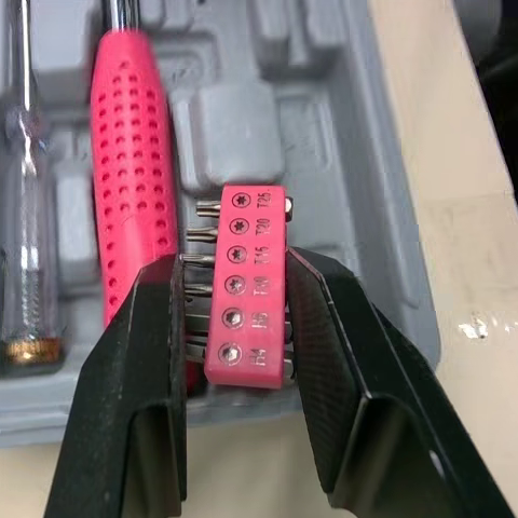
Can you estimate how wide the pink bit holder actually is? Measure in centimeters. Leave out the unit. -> 1.6
